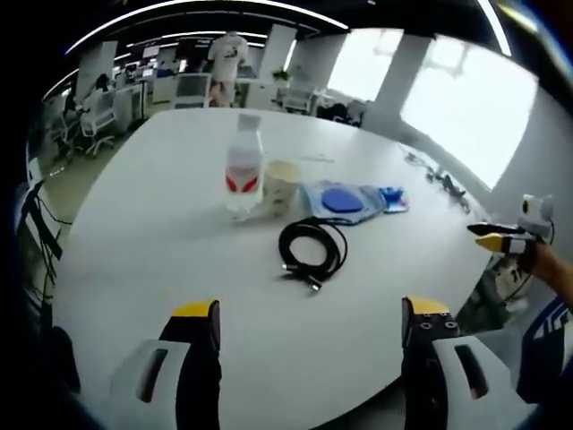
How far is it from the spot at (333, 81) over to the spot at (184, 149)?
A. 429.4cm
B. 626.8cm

A.

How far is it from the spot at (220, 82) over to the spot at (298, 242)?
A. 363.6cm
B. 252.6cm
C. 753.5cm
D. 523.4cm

B.

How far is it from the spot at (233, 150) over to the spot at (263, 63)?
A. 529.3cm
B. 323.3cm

A.

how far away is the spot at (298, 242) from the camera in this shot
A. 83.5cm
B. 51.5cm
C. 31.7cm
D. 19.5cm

C.

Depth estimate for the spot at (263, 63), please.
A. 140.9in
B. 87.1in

A.

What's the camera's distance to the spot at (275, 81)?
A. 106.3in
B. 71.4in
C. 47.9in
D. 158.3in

A.

